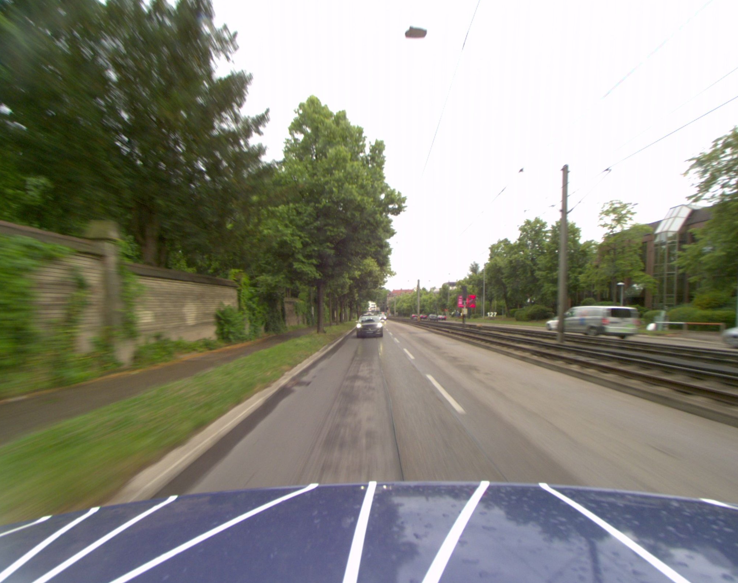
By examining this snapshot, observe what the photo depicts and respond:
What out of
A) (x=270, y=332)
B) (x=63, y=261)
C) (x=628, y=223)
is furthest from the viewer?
(x=628, y=223)

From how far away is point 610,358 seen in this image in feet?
35.0

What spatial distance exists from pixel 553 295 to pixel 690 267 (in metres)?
17.4

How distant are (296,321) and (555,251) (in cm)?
3409

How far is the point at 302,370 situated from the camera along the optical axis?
923 centimetres

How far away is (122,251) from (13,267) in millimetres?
2516

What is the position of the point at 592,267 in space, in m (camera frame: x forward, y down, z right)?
(35.22, -2.49, 23.64)

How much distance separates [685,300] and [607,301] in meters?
8.40

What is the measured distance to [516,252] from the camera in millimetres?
50454

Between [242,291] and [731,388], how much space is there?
642 inches

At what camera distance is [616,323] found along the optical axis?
16652mm

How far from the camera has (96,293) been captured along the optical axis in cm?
736

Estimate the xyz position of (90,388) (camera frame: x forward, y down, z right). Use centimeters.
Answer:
(646, 191, -546)

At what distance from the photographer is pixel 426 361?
11.2 m

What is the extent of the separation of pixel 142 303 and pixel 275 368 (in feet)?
11.8

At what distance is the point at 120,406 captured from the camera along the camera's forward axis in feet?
17.5

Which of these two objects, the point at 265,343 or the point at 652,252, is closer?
the point at 265,343

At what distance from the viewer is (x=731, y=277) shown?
2464 cm

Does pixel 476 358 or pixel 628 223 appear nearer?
pixel 476 358

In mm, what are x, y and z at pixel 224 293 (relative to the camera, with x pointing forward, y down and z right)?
(14067, 118, -6070)

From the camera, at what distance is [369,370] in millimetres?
9280

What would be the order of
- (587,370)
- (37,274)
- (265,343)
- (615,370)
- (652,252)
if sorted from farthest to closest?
(652,252), (265,343), (615,370), (587,370), (37,274)

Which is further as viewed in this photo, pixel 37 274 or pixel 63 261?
pixel 63 261
